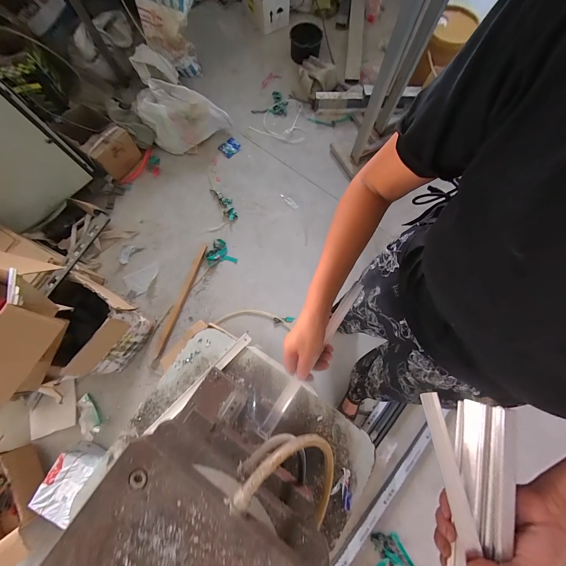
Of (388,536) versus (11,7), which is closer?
(388,536)

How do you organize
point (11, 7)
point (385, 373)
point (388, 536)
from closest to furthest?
point (385, 373) → point (388, 536) → point (11, 7)

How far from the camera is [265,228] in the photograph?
156.5cm

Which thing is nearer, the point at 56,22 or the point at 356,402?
the point at 356,402

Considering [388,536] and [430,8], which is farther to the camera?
[388,536]

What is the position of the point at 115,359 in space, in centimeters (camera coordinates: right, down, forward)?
(-81.6, 37.4, 123.7)

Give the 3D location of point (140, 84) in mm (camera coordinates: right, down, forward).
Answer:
(-1097, -1529, 1953)

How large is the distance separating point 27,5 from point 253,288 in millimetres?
2113

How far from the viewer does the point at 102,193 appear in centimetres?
155.4

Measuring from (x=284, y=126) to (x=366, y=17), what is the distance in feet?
3.470

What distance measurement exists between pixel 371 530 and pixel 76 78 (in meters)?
3.005

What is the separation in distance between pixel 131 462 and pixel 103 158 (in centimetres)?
177.3

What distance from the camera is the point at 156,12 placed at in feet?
4.730

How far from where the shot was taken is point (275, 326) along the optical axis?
4.523 ft

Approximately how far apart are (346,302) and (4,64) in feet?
7.099

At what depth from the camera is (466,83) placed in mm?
207

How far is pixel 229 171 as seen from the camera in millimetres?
1691

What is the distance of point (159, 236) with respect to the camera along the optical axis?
155.7 cm

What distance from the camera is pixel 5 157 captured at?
3.738ft

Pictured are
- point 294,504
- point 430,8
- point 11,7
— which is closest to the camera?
point 294,504

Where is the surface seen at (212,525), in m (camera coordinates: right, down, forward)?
(-0.059, 0.203, 0.213)

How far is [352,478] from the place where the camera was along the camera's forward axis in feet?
1.483

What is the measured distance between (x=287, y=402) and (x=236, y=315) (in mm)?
955
